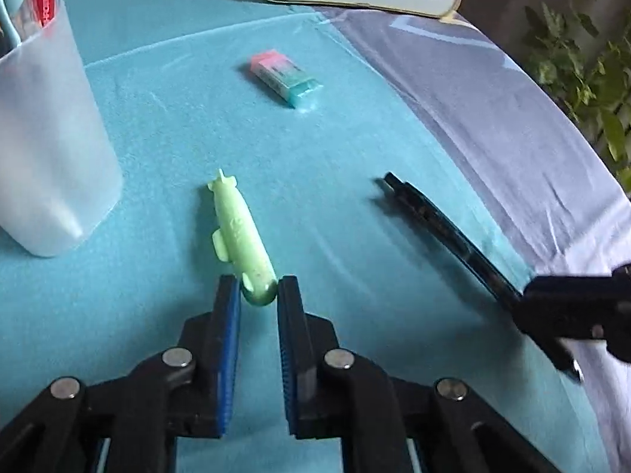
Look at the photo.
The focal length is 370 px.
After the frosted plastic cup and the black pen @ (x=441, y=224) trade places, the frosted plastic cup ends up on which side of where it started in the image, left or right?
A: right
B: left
A
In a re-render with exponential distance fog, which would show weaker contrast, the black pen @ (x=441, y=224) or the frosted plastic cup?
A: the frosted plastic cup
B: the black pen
B
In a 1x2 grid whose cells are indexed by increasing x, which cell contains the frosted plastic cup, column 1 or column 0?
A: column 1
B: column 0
B
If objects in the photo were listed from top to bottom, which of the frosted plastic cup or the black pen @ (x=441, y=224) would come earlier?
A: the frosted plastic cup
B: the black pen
A
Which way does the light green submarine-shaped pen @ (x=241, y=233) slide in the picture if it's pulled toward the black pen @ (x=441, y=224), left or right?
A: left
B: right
B
